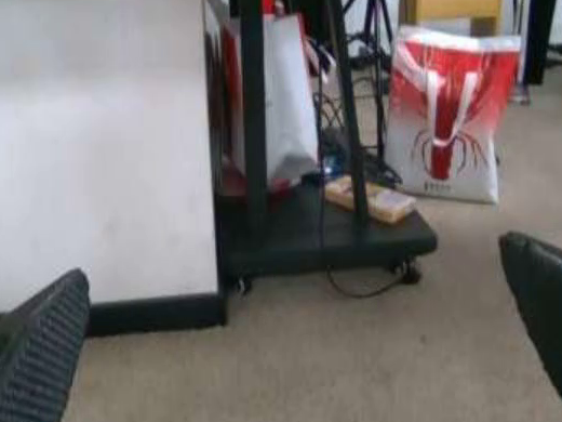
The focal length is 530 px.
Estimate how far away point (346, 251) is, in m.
1.00
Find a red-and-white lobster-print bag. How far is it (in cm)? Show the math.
Pixel: (451, 79)
Edge pixels: (390, 107), (498, 119)
Size in pixels = sqrt((498 - 390)^2 + (119 - 107)^2) = 109 px
Real size ≈ 25.5 cm
Depth = focal length * real size / size in pixels = 530 * 25.5 / 109 = 124.0 cm
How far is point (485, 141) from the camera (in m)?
1.30
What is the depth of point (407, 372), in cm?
82.7
